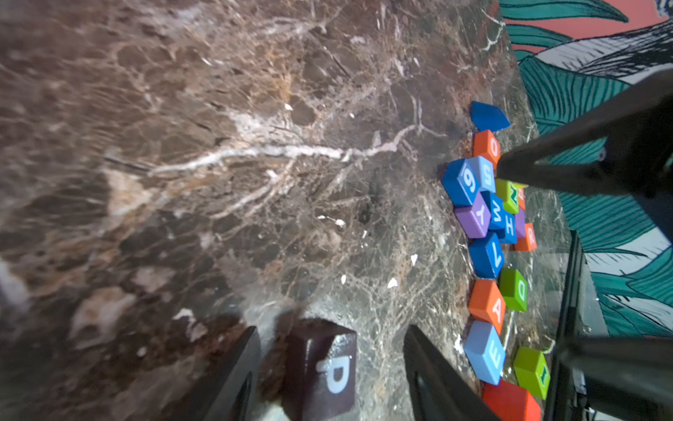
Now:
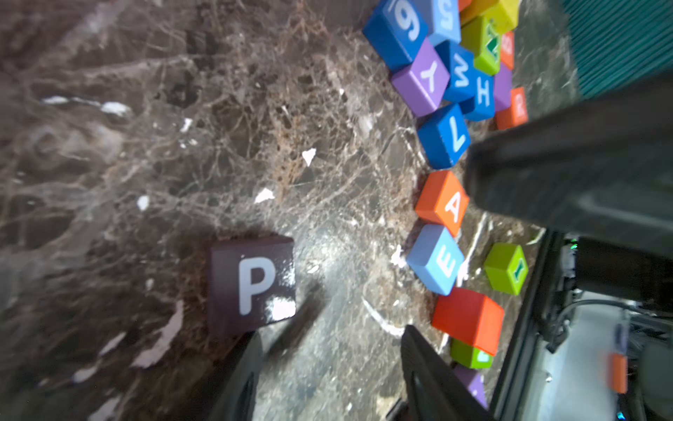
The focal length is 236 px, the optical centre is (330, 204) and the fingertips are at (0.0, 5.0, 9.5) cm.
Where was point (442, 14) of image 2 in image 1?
[485, 175]
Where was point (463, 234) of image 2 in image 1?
[498, 333]
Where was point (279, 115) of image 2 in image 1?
[402, 231]
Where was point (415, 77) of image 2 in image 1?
[474, 215]
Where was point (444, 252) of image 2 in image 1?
[493, 346]
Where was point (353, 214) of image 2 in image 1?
[434, 304]
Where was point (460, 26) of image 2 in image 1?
[494, 182]
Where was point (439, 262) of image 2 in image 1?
[491, 354]
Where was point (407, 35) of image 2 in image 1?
[469, 189]
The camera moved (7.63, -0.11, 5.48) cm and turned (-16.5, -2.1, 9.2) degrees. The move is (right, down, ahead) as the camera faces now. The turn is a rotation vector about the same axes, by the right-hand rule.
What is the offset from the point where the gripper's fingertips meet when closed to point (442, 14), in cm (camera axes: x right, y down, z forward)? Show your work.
In image 1: (485, 175)
Lens distortion: small
Corrected for the turn = (485, 175) rotated by (16.5, 2.1, -9.2) degrees = (501, 70)
Shift in x = 501 - 442 = 59 px
Pixels from centre = 501 - 330 = 171 px
Depth = (focal length · move right - pixels from centre · move ahead) / shift = (236 · 7.63 - 171 · 5.48) / 59 = (1800.68 - 937.08) / 59 = 863.6 / 59 = 14.6 cm
Right of the camera ≈ 7.0 cm
Down from the camera ≈ -11.0 cm
Offset = (right, down, depth) - fingertips = (7.0, -11.0, 14.6) - (0.0, 5.0, 9.5) = (7.0, -16.0, 5.1) cm
Between the fingers? no
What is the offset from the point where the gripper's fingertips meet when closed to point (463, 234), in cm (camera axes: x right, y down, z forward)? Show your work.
In image 1: (498, 333)
Lens distortion: small
Corrected for the turn = (498, 333) rotated by (16.5, 2.1, -9.2) degrees = (508, 231)
Shift in x = 508 - 463 = 45 px
Pixels from centre = 508 - 330 = 178 px
Depth = (focal length · move right - pixels from centre · move ahead) / shift = (236 · 7.63 - 178 · 5.48) / 45 = (1800.68 - 975.44) / 45 = 825.24 / 45 = 18.3 cm
Right of the camera ≈ 10.4 cm
Down from the camera ≈ 2.2 cm
Offset = (right, down, depth) - fingertips = (10.4, 2.2, 18.3) - (0.0, 5.0, 9.5) = (10.4, -2.8, 8.8) cm
Between the fingers? no
